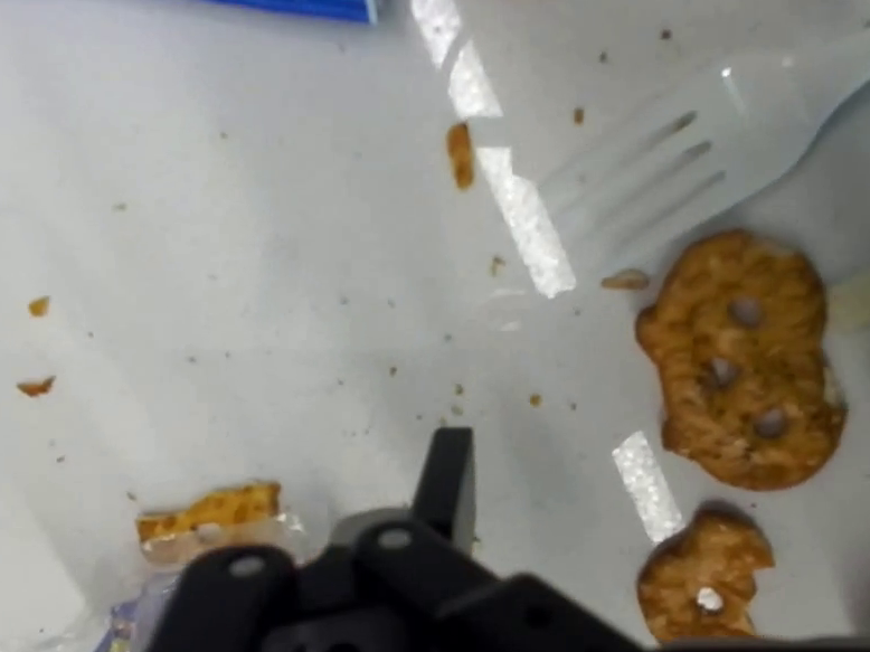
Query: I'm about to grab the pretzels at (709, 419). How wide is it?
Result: about 3.6 centimetres
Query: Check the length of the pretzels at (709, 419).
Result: about 6.0 centimetres
